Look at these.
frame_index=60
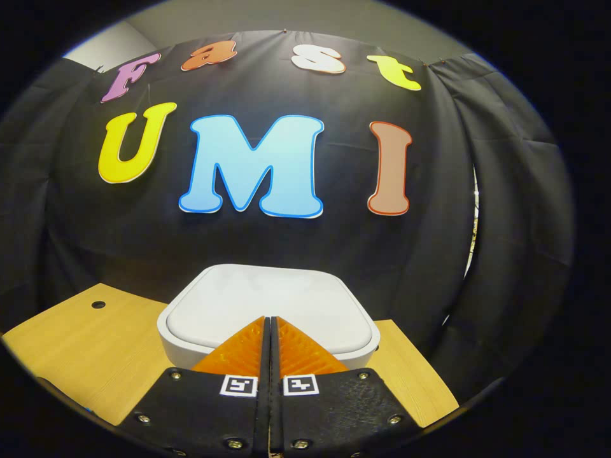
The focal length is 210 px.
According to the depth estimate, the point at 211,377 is 5.5 centimeters from the camera.
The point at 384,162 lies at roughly 49.2 centimeters from the camera.
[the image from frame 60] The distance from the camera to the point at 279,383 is 6.5 centimeters.
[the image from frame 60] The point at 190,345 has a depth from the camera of 10.5 centimeters.
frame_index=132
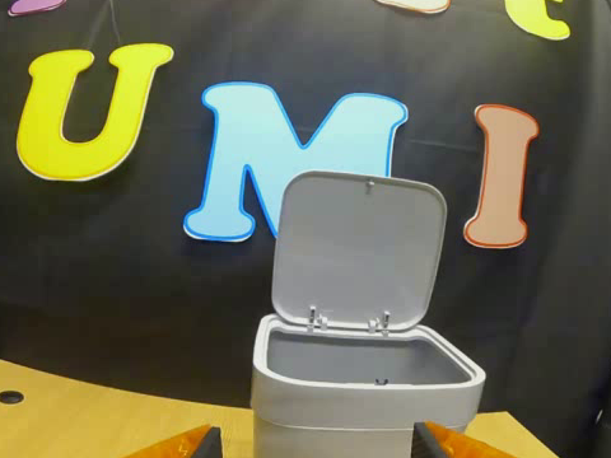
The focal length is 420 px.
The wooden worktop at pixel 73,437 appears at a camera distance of 47.4 centimeters.
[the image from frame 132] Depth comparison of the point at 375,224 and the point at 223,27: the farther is the point at 223,27.
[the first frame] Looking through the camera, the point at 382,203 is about 51.4 centimeters away.
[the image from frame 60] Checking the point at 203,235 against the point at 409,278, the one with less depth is the point at 203,235.
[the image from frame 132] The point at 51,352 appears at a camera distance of 67.4 centimeters.
